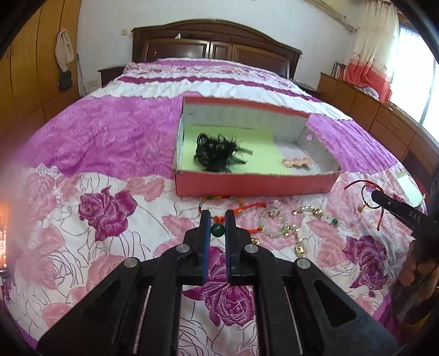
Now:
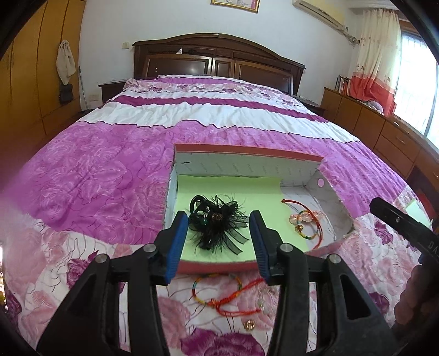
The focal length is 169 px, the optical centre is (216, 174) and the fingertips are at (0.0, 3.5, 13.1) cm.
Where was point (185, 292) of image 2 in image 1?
[192, 210]
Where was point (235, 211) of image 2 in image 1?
[235, 146]
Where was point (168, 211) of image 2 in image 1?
[176, 153]
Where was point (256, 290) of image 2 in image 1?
[256, 213]
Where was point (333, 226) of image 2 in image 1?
[321, 171]
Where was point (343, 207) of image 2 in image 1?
[330, 155]
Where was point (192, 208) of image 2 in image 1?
[198, 143]
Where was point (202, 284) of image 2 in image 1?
[207, 204]
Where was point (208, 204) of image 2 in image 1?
[212, 141]
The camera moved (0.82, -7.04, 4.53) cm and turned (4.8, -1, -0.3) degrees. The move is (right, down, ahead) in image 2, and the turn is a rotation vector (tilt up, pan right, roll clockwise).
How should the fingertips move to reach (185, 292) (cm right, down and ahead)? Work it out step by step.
Match in image 1: (192, 210)
Lens distortion: too large to triangulate
Depth by eye ≈ 15.2 cm
Right of the camera ≈ -3.5 cm
Down from the camera ≈ 13.1 cm
Offset = (right, down, depth) - fingertips = (-3.5, 13.1, 15.2) - (0.0, 3.5, 13.1) = (-3.5, 9.6, 2.1) cm
Between the fingers? no
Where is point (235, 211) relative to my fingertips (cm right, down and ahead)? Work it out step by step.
Match in image 1: (235, 146)
Lens distortion: small
Corrected for the turn = (235, 146) rotated by (-4.8, 1, 0.3) degrees = (238, 160)
Disparity in y = 160 - 211 = -51 px
Pixels from centre = 160 - 174 = -14 px
Depth = (focal length × move down - pixels from centre × move ahead) / disparity = (169 × (-7.04) - (-14) × 4.53) / (-51) = (-1189.76 - (-63.42)) / (-51) = -1126.34 / (-51) = 22.1 cm
Right of the camera = (x - centre x) × depth / focal length = (235 - 216) × 22.1 / 169 = 2.5 cm
Down from the camera = (y - centre y) × depth / focal length = (211 - 174) × 22.1 / 169 = 4.8 cm
Offset = (right, down, depth) - fingertips = (2.5, 4.8, 22.1) - (0.0, 3.5, 13.1) = (2.5, 1.3, 9.0) cm
Between the fingers? no
